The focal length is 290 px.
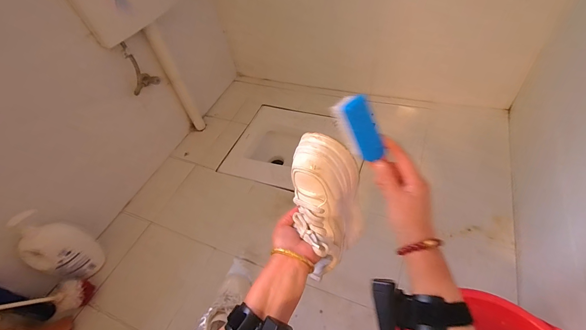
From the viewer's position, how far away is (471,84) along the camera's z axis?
1304 mm

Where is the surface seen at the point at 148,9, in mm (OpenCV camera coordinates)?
(-507, -547, 1021)

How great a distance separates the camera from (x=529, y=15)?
3.491 feet

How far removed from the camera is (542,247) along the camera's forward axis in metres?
0.739

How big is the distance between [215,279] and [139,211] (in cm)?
45.8

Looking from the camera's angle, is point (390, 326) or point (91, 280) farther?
point (91, 280)

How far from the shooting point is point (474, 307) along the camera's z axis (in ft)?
1.851

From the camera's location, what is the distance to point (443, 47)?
4.348ft

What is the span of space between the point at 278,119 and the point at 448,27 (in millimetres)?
894

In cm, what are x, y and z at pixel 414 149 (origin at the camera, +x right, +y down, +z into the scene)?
(50.0, -6.4, 116.9)

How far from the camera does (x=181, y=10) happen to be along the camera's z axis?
3.826 feet

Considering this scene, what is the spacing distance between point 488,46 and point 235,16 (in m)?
1.147

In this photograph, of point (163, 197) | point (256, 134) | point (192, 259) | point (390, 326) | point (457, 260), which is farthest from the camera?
point (256, 134)

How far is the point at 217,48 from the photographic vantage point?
145.2 cm

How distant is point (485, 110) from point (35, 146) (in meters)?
1.839

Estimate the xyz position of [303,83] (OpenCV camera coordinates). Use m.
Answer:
(0.063, -0.452, 1.585)

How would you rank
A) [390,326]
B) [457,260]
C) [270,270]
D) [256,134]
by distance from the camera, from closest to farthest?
[390,326] → [270,270] → [457,260] → [256,134]

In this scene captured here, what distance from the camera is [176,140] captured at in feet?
4.608

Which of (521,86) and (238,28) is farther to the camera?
(238,28)

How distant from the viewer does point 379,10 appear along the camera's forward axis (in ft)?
4.419

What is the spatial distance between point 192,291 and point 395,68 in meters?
1.355

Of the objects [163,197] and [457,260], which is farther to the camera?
[163,197]

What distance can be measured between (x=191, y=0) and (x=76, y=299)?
115.5 centimetres
